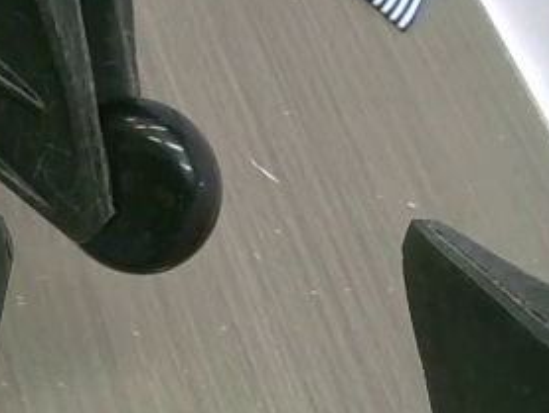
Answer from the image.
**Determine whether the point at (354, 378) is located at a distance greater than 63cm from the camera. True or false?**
False.

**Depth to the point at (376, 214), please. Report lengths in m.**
Maybe 0.539m.

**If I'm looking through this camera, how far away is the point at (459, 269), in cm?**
The camera is 12.1cm from the point at (459, 269).

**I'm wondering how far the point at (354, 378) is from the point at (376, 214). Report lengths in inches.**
About 4.7in.

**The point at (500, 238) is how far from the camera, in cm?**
Roughly 60.2cm from the viewpoint.

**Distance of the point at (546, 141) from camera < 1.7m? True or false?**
True.

